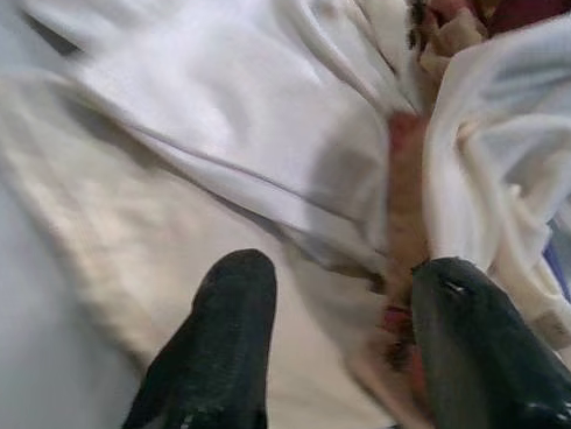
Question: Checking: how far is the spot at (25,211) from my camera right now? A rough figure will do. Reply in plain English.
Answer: About 178 mm from the camera.

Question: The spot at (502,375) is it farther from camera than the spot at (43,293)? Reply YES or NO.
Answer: NO

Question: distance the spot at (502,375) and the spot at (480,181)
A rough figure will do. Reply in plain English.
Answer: ~126 mm

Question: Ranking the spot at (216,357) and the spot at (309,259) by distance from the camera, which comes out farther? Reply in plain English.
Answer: The spot at (309,259) is deeper.

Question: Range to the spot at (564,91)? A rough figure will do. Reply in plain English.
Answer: It's roughly 192 mm from the lens.

